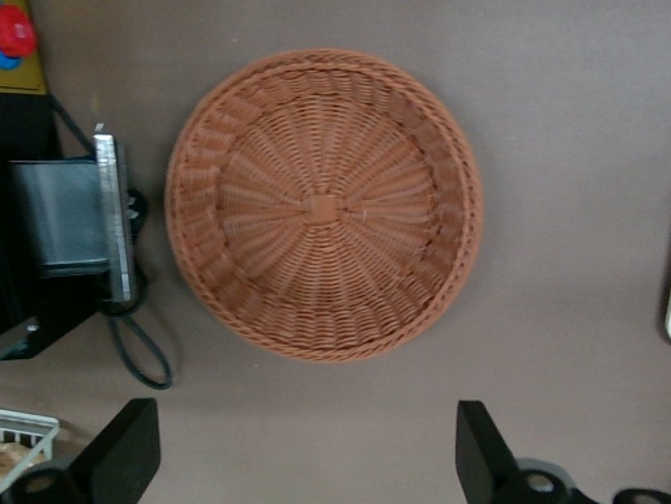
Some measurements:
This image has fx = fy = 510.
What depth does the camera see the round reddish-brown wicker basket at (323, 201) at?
19.8 in
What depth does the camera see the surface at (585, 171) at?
19.2 in
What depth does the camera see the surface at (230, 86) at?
17.4 in
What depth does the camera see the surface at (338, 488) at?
24.1 in
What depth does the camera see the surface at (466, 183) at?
17.5 in
